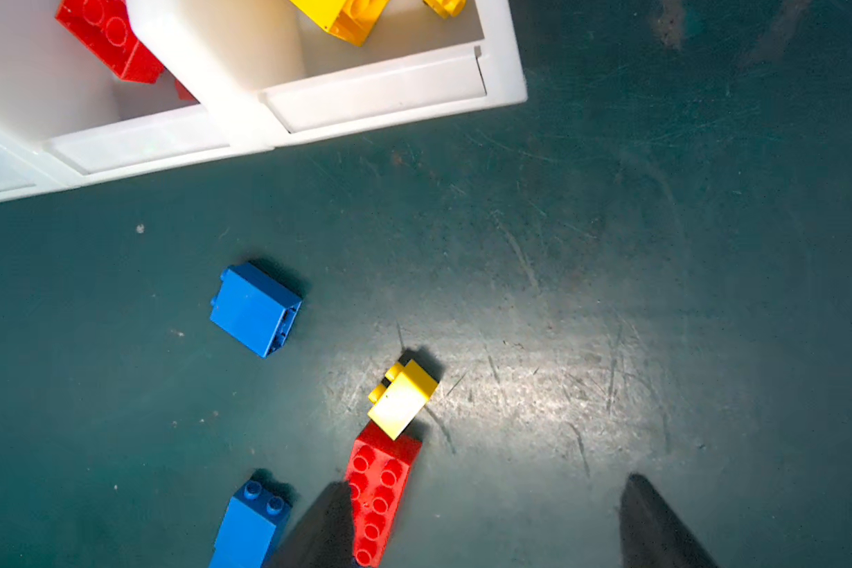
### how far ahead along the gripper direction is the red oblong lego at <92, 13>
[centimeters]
19.3 cm or so.

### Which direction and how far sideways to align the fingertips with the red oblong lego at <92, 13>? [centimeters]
About 18.5 cm to the left.

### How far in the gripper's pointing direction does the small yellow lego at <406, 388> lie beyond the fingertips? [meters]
0.119 m from the fingertips.

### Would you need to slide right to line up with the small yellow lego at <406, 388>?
nope

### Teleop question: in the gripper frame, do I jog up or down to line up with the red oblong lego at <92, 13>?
In the tool frame, the vertical direction toward the red oblong lego at <92, 13> is up.

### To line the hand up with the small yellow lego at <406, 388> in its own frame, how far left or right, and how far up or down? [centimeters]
It's 3.2 cm to the left and 7.9 cm down in the gripper's frame.

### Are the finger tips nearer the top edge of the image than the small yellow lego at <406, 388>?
Nope.

